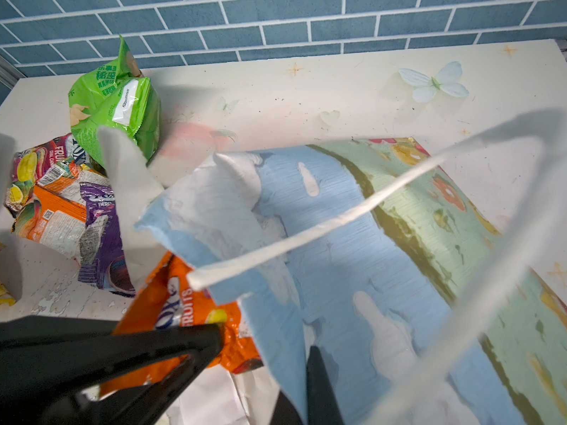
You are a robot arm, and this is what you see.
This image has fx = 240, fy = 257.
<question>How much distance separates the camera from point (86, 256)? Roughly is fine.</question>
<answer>0.33 m.</answer>
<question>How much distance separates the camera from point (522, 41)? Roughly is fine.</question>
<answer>0.43 m.</answer>
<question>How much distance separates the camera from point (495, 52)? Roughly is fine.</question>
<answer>0.41 m.</answer>
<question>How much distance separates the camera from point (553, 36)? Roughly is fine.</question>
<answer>0.41 m.</answer>
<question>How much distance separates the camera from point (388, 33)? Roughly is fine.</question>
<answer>0.45 m.</answer>
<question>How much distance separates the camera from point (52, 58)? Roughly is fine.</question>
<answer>0.58 m.</answer>
